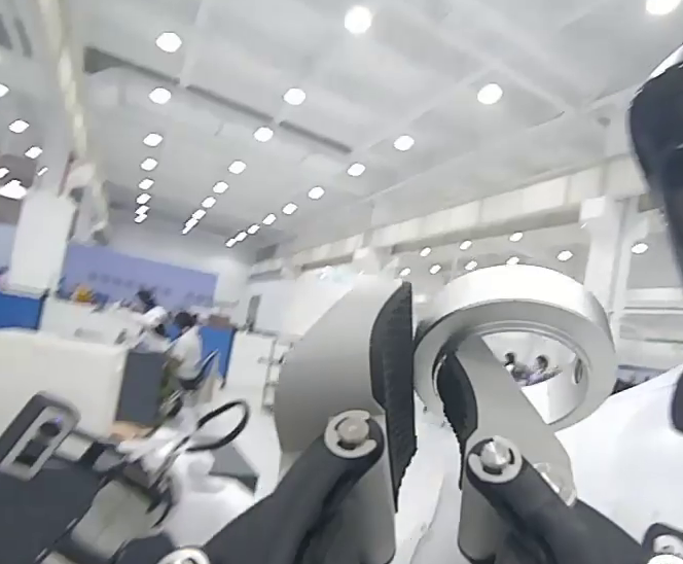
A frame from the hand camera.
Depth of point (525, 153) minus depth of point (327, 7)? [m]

Around 1.12 meters

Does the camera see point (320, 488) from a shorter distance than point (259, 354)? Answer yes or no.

Yes

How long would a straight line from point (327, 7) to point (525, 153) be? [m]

Around 2.80 meters

